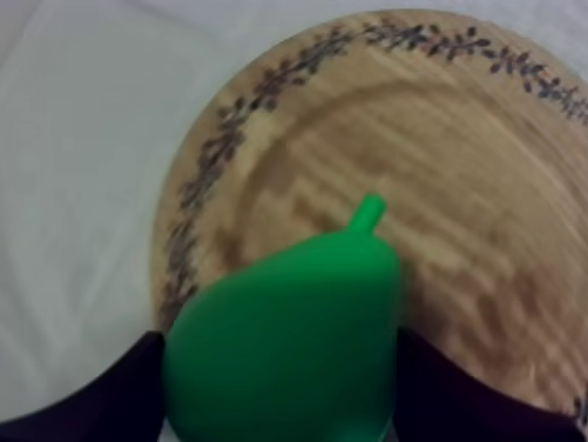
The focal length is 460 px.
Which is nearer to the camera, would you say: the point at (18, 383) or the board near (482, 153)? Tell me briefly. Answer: Looks like the board near (482, 153).
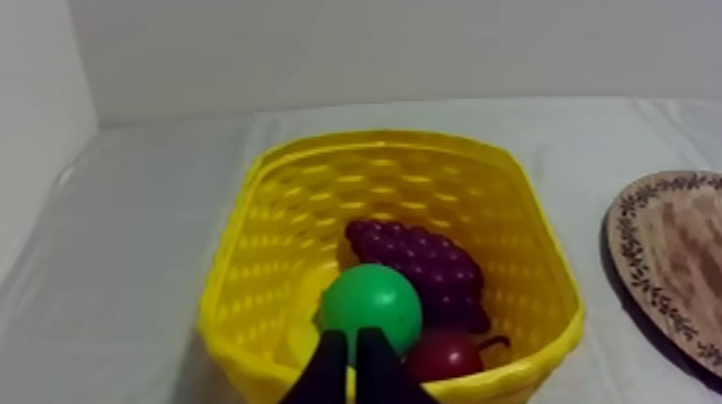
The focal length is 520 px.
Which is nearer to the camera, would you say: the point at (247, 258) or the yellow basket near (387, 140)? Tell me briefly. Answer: Looks like the point at (247, 258).
